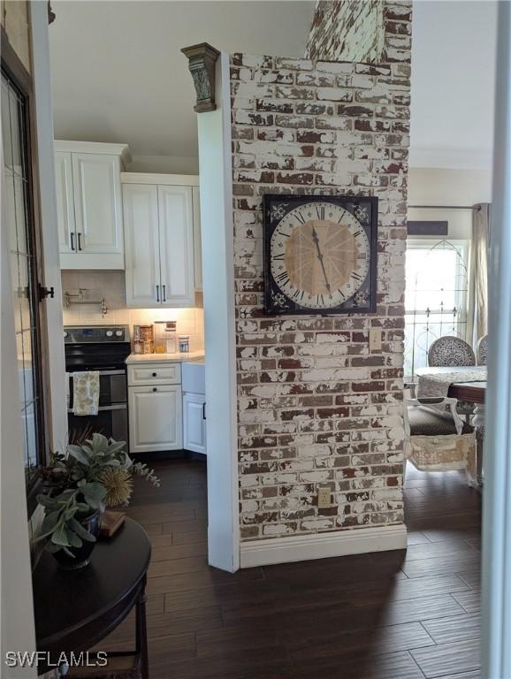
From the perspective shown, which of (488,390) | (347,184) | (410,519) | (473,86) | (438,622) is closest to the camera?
(488,390)

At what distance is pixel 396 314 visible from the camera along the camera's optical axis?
8.33 feet

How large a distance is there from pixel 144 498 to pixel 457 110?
15.0ft

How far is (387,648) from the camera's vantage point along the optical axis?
6.18ft

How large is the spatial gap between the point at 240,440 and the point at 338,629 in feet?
3.26

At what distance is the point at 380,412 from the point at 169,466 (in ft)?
7.31

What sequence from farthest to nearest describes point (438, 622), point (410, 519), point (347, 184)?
point (410, 519) > point (347, 184) > point (438, 622)

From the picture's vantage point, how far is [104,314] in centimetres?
445

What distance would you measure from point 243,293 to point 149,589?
5.40 feet

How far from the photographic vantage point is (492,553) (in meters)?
0.54

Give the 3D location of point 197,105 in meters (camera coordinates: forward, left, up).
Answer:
(2.25, 0.30, 1.22)

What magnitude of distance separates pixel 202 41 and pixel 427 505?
3.93 metres

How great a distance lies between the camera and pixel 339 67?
7.69ft

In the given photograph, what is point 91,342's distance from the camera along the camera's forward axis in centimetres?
409

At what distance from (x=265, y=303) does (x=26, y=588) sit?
5.79 feet

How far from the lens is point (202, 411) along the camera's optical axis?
13.0 feet

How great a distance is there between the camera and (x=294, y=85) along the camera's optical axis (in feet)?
7.55

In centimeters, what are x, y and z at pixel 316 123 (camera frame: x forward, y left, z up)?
(235, -33, 117)

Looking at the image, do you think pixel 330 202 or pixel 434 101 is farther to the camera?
pixel 434 101

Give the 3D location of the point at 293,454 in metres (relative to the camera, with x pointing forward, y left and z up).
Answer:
(2.47, -0.21, -0.66)

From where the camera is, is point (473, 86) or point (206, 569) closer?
point (206, 569)

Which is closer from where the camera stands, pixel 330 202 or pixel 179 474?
pixel 330 202

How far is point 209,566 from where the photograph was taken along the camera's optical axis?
2.48 meters
